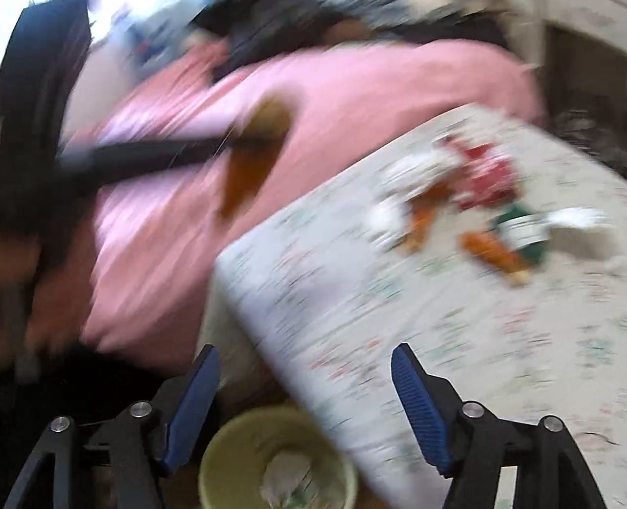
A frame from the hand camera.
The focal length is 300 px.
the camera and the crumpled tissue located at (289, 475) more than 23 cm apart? yes
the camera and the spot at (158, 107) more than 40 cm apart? yes
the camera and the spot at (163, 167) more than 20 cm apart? no
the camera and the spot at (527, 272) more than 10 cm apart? yes
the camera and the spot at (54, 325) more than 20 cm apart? no
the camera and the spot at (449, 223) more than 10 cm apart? yes
